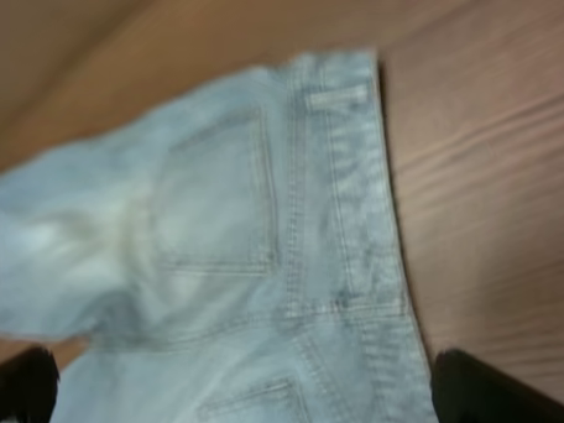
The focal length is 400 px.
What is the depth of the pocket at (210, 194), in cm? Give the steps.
Actual span: about 13.2 cm
Opposite edges: (206, 128), (216, 271)
Apparent span = sqrt((216 - 206)^2 + (271 - 128)^2) = 143 px
Distance = focal length * actual span / apparent span = 400 * 13.2 / 143 = 36.9 cm
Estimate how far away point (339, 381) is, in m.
0.31
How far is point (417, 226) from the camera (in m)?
0.28
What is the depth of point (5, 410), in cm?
7.5
